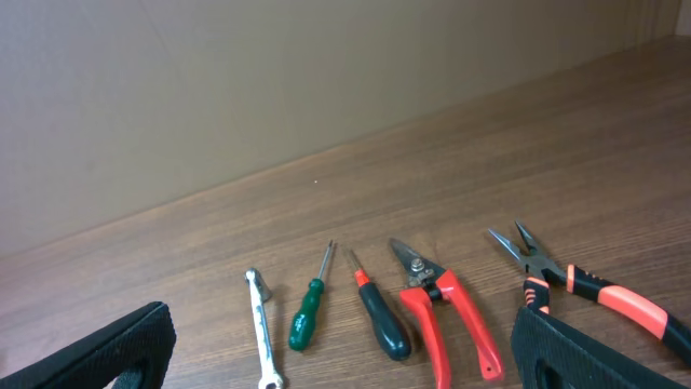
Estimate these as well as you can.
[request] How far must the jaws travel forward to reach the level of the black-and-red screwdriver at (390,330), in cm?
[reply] 12.8 cm.
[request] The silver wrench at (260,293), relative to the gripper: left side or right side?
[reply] Left.
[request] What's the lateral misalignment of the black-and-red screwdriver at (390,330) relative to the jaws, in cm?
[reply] Right by 3.6 cm.
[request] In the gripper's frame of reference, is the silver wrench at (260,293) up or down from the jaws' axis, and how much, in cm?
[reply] Down by 16.8 cm.
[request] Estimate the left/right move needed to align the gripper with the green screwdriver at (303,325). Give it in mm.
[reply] Left by 34 mm.
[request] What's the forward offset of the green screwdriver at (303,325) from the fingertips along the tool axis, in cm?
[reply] 15.4 cm.
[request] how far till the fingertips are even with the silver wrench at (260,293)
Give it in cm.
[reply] 20.8 cm.
